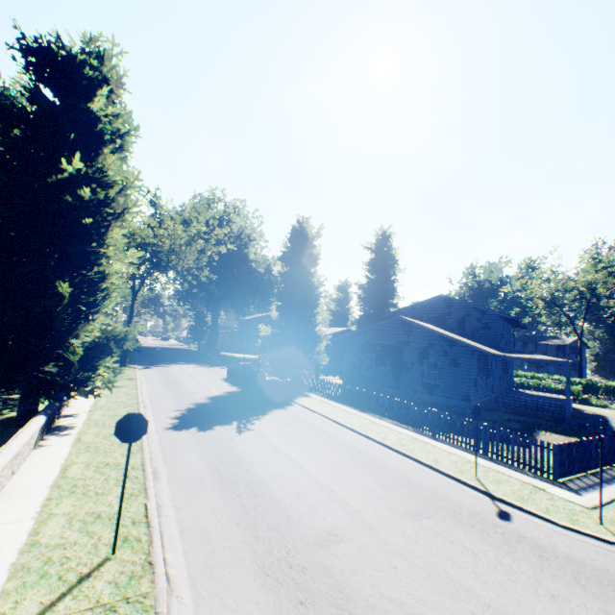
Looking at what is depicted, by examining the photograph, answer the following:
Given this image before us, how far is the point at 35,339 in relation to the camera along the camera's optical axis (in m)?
10.0

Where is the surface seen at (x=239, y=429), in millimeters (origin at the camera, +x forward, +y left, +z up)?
(13180, 2904, -5210)

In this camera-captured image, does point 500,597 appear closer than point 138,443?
Yes

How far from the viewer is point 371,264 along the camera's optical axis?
53062mm

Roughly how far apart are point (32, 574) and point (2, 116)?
14936mm

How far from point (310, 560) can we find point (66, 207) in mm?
13163

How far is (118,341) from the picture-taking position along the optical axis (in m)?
13.6

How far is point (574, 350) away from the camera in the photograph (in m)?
67.8

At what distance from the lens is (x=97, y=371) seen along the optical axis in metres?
11.6

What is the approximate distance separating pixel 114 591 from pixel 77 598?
1.50 feet

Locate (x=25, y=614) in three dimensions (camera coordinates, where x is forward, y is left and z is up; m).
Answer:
(4.02, 3.69, -4.01)

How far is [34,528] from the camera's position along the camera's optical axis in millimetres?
5645

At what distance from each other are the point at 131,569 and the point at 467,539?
6.69m

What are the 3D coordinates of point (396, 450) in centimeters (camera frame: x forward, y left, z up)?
(1226, -354, -569)

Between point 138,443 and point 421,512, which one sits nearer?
point 421,512

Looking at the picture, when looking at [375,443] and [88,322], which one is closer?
[88,322]

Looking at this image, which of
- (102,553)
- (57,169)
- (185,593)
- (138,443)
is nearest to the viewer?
(185,593)

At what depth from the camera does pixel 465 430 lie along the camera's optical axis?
13.6 metres

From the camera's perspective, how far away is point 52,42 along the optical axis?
11875 mm

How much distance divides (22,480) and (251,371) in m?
17.9

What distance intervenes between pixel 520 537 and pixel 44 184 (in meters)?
17.9

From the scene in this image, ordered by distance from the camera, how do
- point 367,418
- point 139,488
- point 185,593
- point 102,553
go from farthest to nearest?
point 367,418 > point 139,488 > point 102,553 > point 185,593

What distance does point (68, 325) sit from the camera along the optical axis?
1087 centimetres
